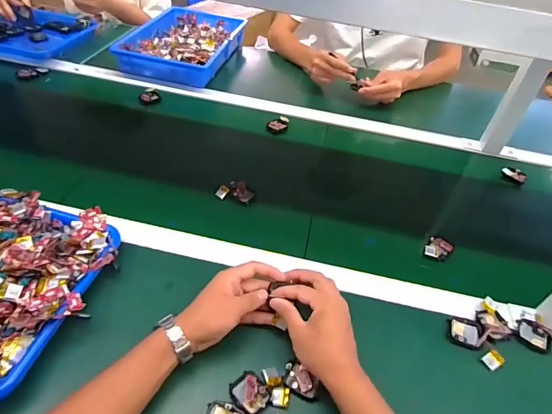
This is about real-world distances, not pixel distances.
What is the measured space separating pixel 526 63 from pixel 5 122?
3.568 ft

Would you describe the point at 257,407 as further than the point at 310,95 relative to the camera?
No

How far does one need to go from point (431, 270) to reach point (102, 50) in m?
0.93

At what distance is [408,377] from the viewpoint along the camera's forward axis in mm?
557

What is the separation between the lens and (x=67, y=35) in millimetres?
989

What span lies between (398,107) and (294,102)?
0.906ft

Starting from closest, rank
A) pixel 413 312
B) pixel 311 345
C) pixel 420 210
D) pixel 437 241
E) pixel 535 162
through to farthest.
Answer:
pixel 311 345 → pixel 413 312 → pixel 437 241 → pixel 535 162 → pixel 420 210

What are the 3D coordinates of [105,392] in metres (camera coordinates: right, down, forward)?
(-0.166, 0.179, 0.399)

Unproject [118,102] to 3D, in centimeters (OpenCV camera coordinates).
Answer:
(-45.3, -30.7, 111.1)

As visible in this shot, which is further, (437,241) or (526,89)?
(526,89)

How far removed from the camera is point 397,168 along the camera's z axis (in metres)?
1.28

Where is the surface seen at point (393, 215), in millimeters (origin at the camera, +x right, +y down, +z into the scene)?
(407, 24, 1325)

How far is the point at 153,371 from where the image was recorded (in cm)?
43.0

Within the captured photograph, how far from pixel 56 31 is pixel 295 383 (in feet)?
3.39

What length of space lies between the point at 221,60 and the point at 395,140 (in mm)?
647

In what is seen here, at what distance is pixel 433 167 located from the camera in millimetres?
1225

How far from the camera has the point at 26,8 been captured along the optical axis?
0.99 meters

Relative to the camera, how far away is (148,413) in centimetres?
43.1

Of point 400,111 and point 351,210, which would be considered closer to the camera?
point 400,111

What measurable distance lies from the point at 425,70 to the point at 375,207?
528 mm

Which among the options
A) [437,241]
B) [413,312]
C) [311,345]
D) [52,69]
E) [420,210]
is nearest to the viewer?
[311,345]

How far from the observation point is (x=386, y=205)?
4.362 feet

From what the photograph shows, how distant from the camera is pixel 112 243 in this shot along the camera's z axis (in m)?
0.55
